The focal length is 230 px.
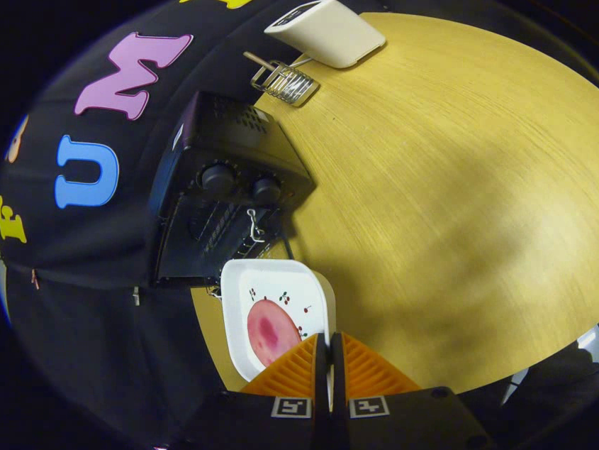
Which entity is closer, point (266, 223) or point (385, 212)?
point (385, 212)

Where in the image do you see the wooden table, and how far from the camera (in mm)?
[476, 190], 176 mm

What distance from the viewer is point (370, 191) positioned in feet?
0.88

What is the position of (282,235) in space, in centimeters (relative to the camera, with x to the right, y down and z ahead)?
(-2.4, 1.6, 32.9)

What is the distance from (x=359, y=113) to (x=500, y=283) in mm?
300

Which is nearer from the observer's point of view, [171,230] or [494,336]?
[494,336]

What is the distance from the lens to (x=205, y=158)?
217 millimetres

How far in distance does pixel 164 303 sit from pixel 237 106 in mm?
988

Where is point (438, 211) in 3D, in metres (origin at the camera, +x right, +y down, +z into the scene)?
(0.139, -0.018, 0.205)

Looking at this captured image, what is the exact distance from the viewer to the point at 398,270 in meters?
0.23

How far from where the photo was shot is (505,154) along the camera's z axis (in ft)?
0.49

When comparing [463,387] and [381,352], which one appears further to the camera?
[381,352]

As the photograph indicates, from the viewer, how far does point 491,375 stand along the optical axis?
0.13 metres

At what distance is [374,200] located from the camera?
0.26m

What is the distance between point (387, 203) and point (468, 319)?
0.17 m

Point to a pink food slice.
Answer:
(271, 331)

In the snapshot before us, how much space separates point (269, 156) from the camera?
0.876ft

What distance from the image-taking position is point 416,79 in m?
0.22

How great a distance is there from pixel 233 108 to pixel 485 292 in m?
0.44

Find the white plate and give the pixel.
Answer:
(278,289)

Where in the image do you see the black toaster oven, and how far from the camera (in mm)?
(221,190), 240 mm
